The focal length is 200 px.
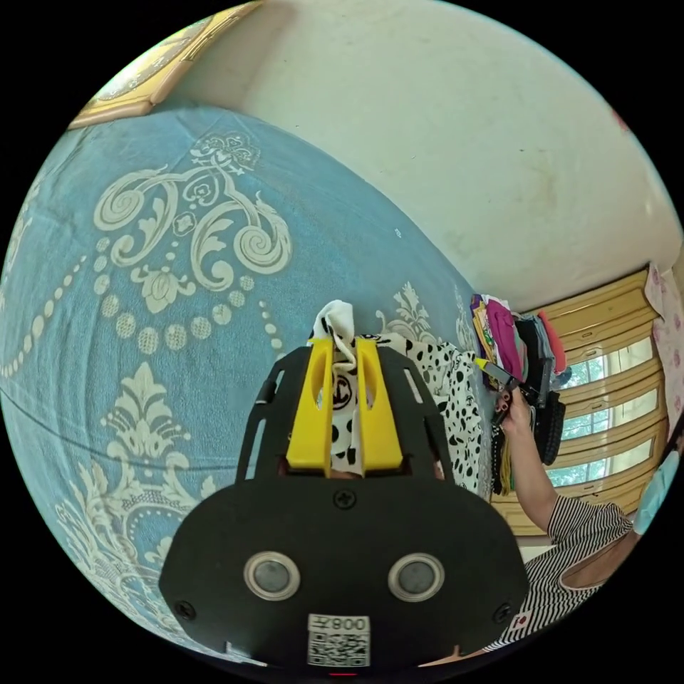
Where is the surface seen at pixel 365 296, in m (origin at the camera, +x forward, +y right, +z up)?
(0.377, 0.040, 0.099)

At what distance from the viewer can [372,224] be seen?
0.46 metres

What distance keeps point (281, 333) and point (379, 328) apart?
198 millimetres

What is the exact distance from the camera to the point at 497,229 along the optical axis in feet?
2.25

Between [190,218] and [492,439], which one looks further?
[492,439]

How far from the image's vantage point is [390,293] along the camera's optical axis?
0.44 m

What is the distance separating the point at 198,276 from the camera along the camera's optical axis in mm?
194

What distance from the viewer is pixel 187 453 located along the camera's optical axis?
5.93 inches

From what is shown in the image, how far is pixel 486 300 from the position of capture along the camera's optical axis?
915 millimetres

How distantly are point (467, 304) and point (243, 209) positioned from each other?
1.11 metres

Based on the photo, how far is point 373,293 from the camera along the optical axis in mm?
396

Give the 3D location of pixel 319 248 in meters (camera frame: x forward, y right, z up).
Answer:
(0.326, -0.043, 0.174)

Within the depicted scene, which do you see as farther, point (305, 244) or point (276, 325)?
point (305, 244)

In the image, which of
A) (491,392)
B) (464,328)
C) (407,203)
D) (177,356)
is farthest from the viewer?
(491,392)

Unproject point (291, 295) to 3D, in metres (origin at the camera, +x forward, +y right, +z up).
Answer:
(0.275, -0.075, 0.075)

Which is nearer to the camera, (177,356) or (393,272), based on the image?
(177,356)

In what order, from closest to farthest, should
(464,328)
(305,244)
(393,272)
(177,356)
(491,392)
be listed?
(177,356) → (305,244) → (393,272) → (464,328) → (491,392)

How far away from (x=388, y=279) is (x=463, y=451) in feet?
1.90

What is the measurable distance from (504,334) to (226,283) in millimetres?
1234

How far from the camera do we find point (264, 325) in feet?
0.79

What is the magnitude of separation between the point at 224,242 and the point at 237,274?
0.175ft

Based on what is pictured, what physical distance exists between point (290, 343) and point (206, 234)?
191 millimetres

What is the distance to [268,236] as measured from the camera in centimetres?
26.6
